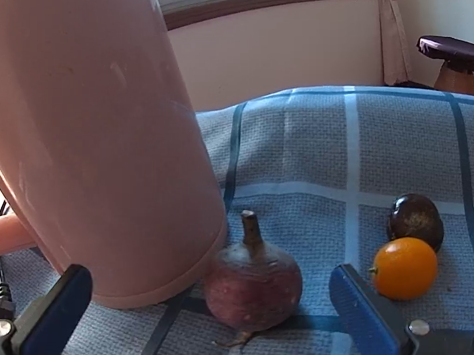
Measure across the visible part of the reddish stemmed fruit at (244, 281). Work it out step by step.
Physical size ≈ 4.7 cm
Opposite edges: (209, 310), (282, 250)
Size in pixels = sqrt((282 - 209)^2 + (310 - 250)^2) = 94 px
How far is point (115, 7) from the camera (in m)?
0.109
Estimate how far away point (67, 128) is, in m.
0.116
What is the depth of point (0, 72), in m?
0.093
